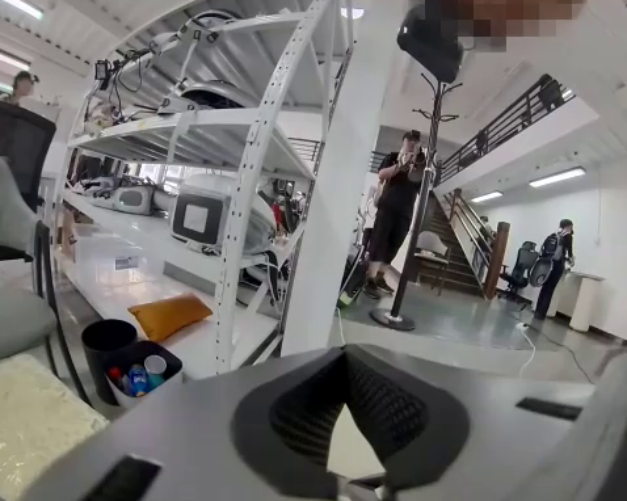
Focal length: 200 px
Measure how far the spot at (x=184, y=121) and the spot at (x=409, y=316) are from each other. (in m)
about 1.529 m
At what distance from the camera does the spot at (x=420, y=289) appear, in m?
about 2.138 m
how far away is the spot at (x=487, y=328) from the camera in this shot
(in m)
about 1.176 m
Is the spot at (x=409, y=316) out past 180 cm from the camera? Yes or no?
no
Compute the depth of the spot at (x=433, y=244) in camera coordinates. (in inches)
about 87.9 in
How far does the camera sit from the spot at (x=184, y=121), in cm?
about 46.2 cm
